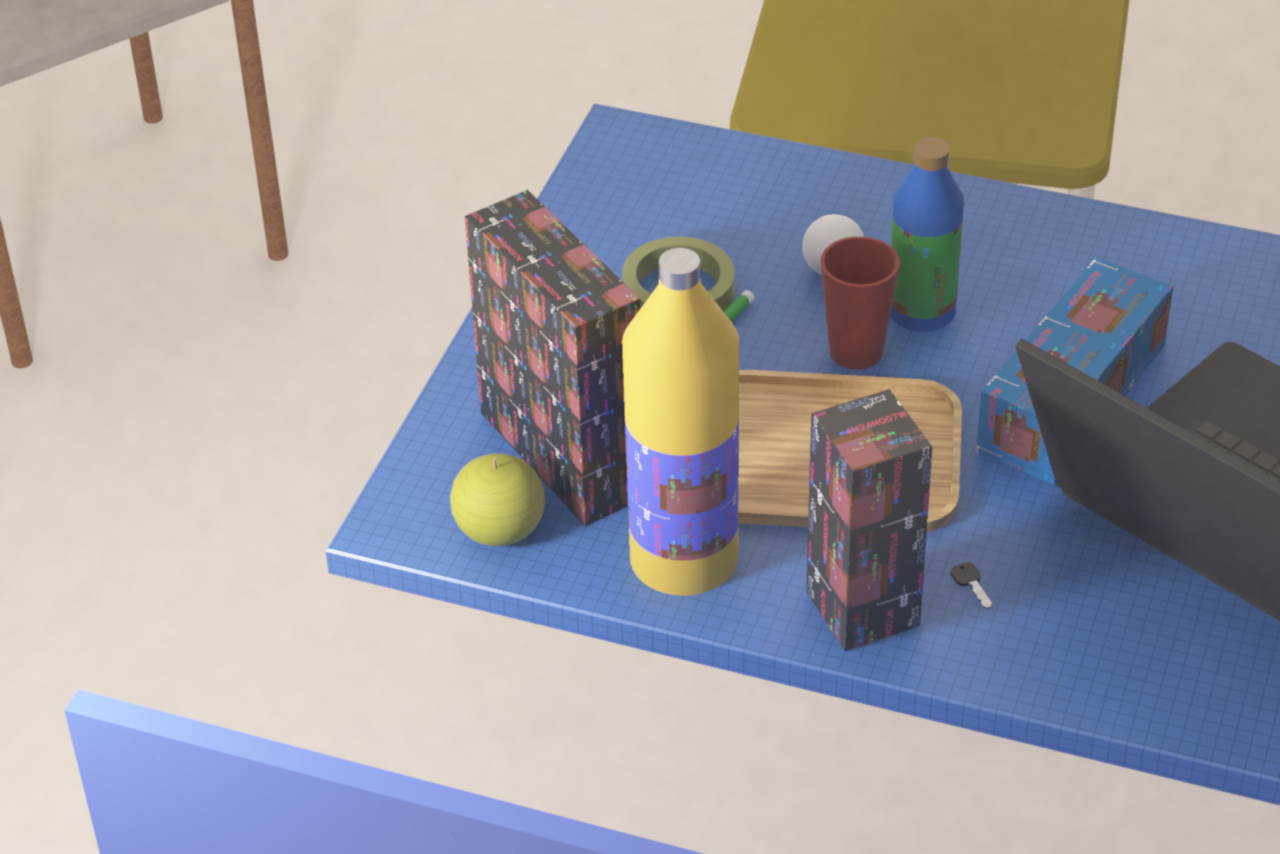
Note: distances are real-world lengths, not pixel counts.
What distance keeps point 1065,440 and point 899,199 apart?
29.6 centimetres

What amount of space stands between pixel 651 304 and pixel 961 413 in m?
0.400

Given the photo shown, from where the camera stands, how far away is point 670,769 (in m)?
3.102

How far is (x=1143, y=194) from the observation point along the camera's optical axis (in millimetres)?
3835

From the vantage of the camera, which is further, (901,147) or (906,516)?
(901,147)

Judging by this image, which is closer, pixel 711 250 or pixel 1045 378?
pixel 1045 378

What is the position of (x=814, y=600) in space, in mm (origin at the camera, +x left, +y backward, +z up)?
(-139, -2208, -138)

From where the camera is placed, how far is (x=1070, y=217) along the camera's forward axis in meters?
2.563

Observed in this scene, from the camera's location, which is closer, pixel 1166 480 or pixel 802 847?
pixel 1166 480

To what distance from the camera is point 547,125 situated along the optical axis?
13.061 feet

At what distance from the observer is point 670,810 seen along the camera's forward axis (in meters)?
3.059

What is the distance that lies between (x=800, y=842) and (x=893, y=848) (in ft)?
0.331

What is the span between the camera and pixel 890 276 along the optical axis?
7.702ft

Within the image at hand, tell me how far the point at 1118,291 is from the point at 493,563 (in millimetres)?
589

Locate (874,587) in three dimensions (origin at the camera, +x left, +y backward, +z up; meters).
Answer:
(-0.181, -2.138, -0.124)

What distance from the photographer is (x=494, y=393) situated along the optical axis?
2338 millimetres

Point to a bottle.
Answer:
[682,433]

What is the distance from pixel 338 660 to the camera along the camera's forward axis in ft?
10.608

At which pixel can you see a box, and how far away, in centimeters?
(867, 518), 208.2 centimeters
